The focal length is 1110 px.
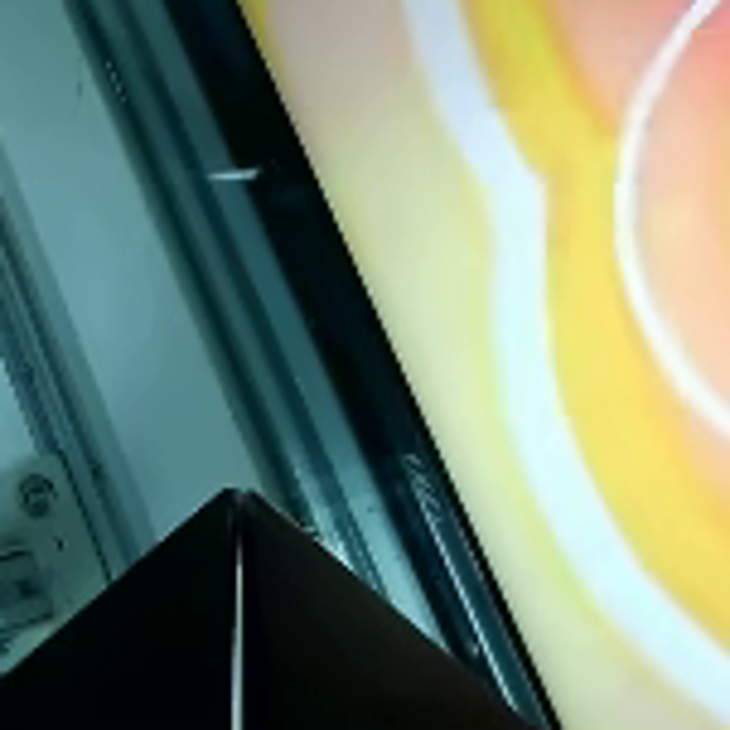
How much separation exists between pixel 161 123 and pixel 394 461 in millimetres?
186

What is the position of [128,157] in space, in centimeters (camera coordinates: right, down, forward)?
(-10.9, -9.6, 50.4)

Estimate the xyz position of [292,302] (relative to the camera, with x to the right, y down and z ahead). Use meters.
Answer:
(-0.031, -0.026, 0.466)

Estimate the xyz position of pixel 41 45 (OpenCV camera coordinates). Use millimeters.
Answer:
(-156, -155, 527)

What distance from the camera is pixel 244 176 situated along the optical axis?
476mm

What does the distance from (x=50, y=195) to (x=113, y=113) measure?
5.3cm

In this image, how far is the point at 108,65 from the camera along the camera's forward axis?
50.8cm

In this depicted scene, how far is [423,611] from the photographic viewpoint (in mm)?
439

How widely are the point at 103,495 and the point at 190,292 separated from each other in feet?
0.354

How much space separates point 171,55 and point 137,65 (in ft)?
0.063

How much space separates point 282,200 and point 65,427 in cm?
15.9

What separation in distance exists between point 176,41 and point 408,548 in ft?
0.801

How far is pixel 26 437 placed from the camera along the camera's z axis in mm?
537

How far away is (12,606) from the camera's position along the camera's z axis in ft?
1.670

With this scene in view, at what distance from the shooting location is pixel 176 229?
493 millimetres

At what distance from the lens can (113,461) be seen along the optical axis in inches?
20.15

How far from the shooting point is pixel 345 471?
1.495ft

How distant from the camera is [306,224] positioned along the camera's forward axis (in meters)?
0.463
